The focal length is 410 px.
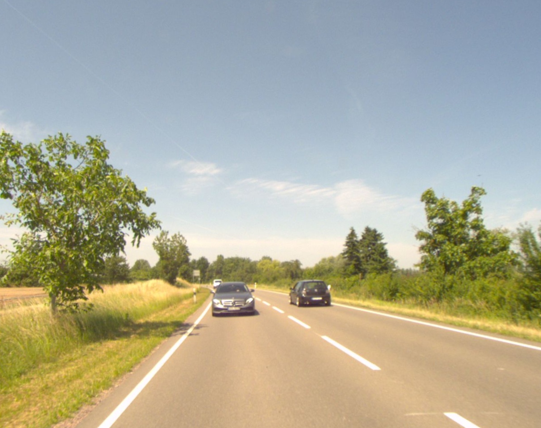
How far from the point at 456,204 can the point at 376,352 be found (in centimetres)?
1515

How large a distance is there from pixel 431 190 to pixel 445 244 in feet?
9.37

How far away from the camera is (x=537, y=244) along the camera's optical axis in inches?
491

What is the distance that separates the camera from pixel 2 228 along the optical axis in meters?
10.6

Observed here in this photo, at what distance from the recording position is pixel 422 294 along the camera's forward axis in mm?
20460

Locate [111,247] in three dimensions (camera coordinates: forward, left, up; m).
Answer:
(12.40, 5.01, -1.05)

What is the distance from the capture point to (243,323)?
48.8ft

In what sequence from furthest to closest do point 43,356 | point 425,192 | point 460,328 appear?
point 425,192 → point 460,328 → point 43,356

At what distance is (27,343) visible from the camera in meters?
8.33

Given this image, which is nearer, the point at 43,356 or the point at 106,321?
the point at 43,356

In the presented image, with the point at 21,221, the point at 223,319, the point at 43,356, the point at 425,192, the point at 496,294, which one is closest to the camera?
the point at 43,356

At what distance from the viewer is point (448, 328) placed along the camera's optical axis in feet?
39.2

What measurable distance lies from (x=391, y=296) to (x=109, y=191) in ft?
64.2

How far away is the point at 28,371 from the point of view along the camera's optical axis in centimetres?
709

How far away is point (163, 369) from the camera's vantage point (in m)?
7.26

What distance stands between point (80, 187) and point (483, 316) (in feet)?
44.2

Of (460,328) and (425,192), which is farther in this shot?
(425,192)

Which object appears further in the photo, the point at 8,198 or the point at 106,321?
the point at 106,321

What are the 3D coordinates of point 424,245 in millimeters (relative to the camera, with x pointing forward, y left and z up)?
(21651, -7717, -1734)

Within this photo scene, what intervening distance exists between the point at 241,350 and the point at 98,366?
3183 millimetres

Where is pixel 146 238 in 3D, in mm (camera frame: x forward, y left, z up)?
(12679, 3976, -771)

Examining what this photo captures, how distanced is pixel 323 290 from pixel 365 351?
10.5m

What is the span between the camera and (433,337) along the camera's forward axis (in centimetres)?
1050
